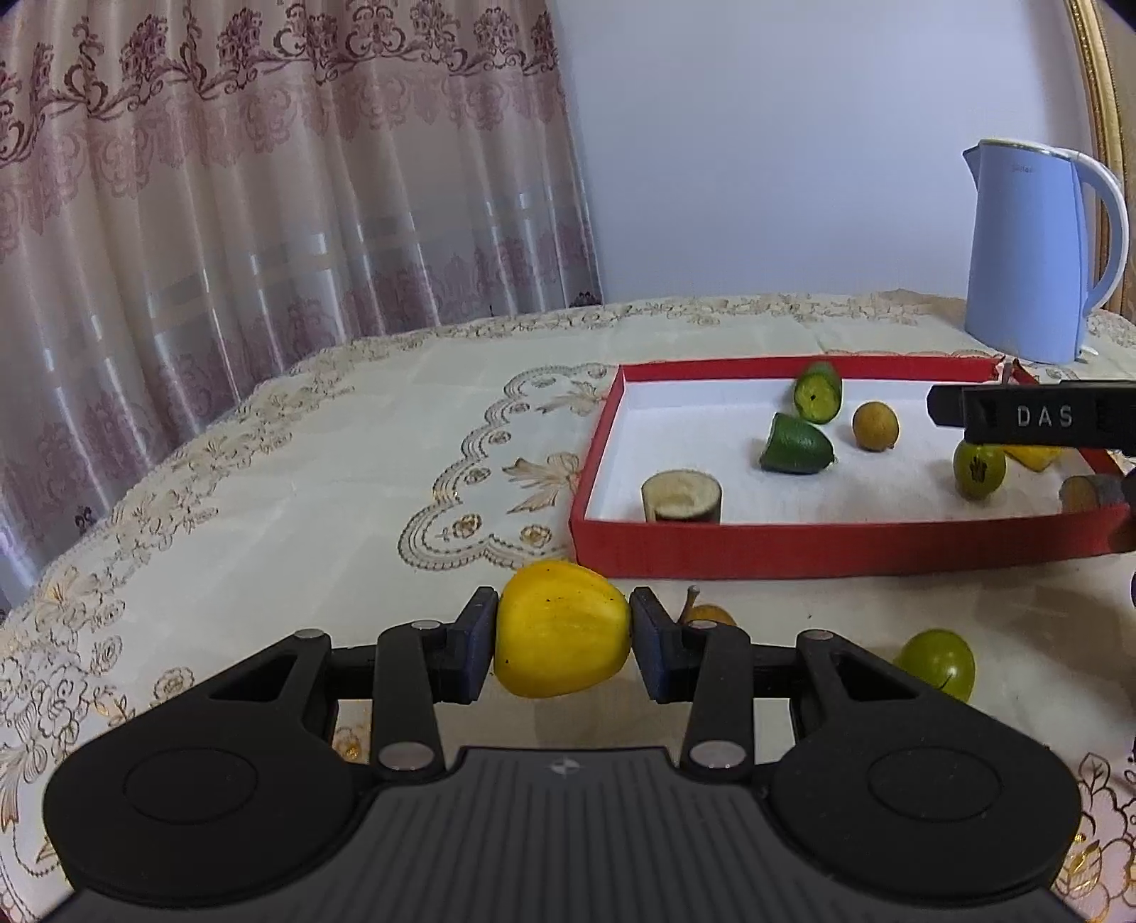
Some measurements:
Q: By the rule that equal-sized things look smaller with distance, which of two equal-sized objects at these positions would seem largest, the green round fruit @ (938, 664) or the pale cut cylinder @ (682, 498)?
A: The green round fruit
Q: Should a person facing the camera turn right to look at the green round fruit @ (938, 664)?
A: No
Q: Compared with the yellow fruit @ (561, 640), does the pale cut cylinder @ (682, 498) need the focus ring turned more toward minimum focus?
A: No
Q: Of two statements, 'the red tray @ (782, 547) is left of the centre' and 'the red tray @ (782, 547) is right of the centre', which is false, the first or the second?
A: The first
